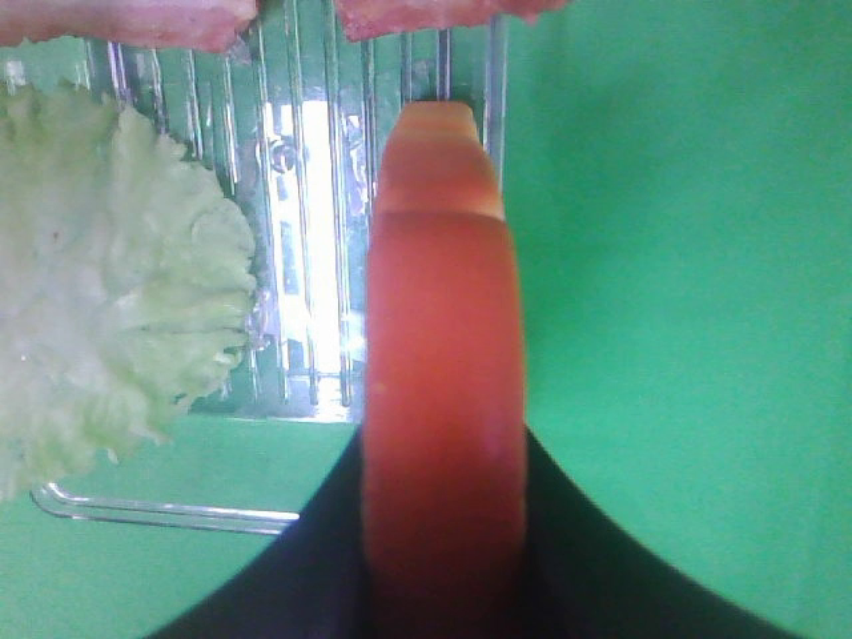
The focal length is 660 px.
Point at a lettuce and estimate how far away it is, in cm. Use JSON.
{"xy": [107, 266], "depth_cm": 20.0}
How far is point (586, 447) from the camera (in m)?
0.231
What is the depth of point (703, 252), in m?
0.204
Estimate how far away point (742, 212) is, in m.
0.199
